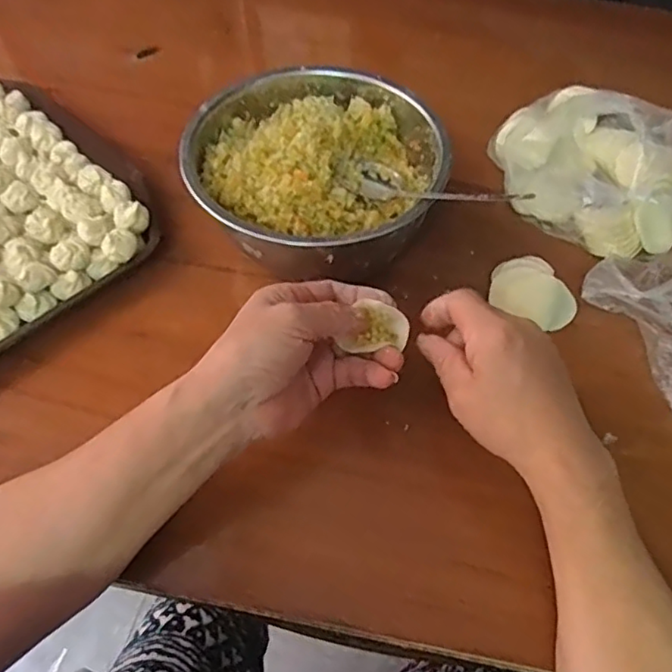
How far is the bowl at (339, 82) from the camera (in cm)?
46.4
